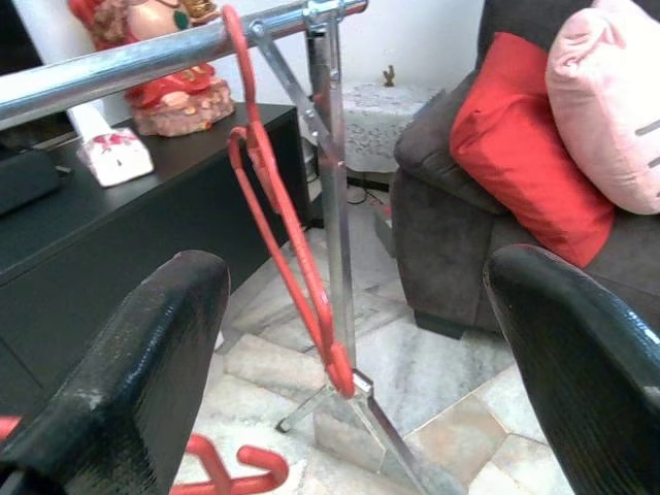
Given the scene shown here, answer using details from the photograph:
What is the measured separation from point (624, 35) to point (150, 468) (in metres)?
0.788

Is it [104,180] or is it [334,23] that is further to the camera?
[104,180]

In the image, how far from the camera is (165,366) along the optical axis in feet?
0.214

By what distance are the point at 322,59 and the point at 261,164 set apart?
120 mm

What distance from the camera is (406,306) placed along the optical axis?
121.9 centimetres

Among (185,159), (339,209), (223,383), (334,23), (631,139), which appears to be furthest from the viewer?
(223,383)

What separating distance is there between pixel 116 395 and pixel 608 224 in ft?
2.793

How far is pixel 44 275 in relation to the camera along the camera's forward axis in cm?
62.1

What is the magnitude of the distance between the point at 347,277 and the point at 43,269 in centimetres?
45.4

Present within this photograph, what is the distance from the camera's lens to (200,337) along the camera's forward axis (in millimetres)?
82

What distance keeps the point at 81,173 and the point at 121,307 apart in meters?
0.914

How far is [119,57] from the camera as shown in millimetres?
230

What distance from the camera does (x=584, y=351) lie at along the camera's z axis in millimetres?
68

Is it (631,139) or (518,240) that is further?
(518,240)

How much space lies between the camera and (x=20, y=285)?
23.41 inches

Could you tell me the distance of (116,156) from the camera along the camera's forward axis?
0.770 metres

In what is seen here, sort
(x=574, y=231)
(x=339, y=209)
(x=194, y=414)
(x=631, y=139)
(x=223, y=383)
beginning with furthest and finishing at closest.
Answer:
1. (x=223, y=383)
2. (x=574, y=231)
3. (x=631, y=139)
4. (x=339, y=209)
5. (x=194, y=414)

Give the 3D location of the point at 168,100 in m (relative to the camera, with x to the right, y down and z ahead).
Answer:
(-0.375, -0.327, 0.934)

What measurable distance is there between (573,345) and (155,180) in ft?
2.698

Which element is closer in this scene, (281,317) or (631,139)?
(631,139)

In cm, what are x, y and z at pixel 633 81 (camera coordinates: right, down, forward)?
(43.1, -23.9, 60.7)

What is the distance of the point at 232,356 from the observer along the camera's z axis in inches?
44.47

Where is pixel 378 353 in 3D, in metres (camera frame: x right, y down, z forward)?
(0.112, 0.278, 1.094)
